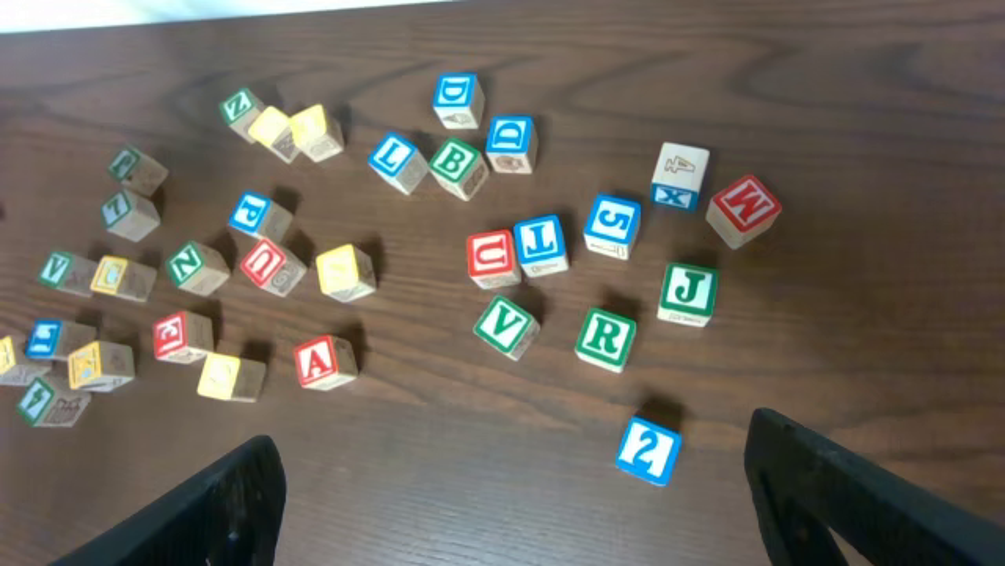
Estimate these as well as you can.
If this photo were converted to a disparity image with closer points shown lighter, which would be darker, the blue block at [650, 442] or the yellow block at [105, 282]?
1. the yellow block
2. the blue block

1.

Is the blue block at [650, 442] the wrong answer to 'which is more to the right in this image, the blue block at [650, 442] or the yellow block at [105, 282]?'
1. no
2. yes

1.

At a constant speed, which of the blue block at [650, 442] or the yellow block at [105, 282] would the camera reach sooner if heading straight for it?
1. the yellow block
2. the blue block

2.

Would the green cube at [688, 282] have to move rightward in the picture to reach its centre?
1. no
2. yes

1.

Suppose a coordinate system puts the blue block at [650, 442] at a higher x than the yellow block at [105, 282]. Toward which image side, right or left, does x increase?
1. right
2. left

1.

